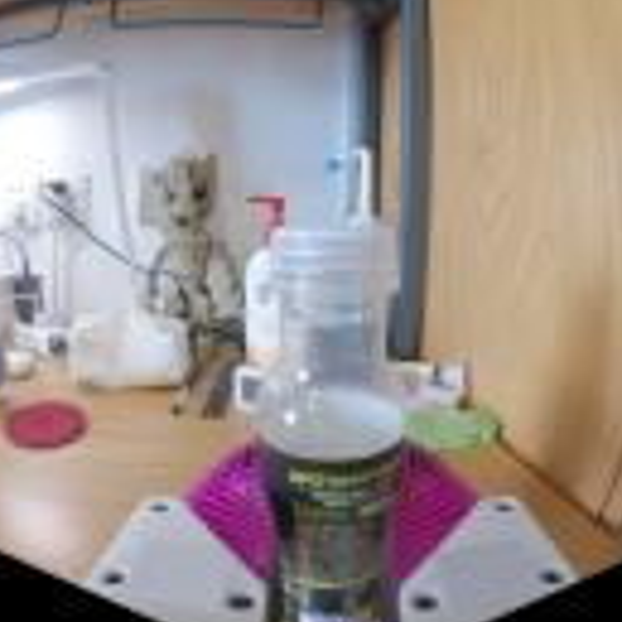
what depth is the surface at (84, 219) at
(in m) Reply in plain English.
The estimated depth of the surface at (84, 219) from the camera is 0.592 m.
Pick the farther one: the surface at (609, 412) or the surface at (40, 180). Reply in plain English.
Between the surface at (609, 412) and the surface at (40, 180), the greater distance from the camera belongs to the surface at (40, 180).
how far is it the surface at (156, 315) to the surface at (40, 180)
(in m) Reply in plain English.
distance from the surface at (156, 315) to the surface at (40, 180) is roughly 0.353 m
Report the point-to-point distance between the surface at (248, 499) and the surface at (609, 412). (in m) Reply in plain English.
The vector from the surface at (248, 499) to the surface at (609, 412) has a length of 0.238 m.
